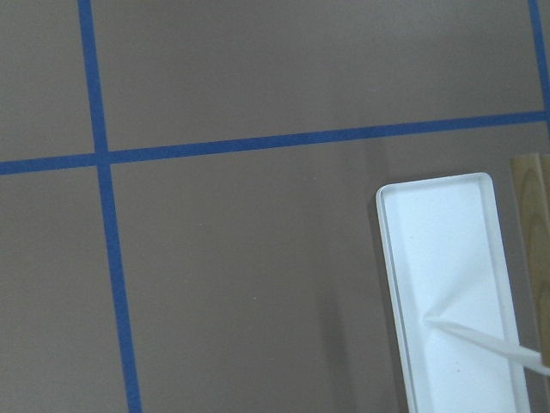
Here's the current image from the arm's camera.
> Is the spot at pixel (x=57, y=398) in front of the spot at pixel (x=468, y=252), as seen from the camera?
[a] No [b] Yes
[b] Yes
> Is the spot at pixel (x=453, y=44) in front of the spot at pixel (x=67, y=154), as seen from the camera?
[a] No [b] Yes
[a] No
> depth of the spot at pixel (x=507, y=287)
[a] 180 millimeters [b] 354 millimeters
[b] 354 millimeters
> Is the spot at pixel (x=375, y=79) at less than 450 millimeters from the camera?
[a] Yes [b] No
[a] Yes
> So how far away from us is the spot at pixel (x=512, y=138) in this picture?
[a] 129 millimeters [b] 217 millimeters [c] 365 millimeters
[c] 365 millimeters
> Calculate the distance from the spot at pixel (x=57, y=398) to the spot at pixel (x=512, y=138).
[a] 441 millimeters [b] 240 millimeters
[a] 441 millimeters
